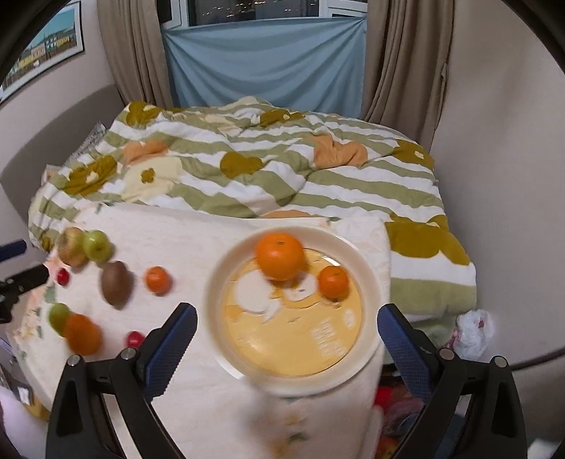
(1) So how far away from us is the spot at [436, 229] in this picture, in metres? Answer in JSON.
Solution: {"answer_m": 0.429}
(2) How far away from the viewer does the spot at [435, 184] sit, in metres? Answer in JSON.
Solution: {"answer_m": 0.680}
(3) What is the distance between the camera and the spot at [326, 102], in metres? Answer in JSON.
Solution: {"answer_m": 1.261}
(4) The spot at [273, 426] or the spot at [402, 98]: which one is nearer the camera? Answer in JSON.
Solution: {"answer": "spot at [273, 426]"}
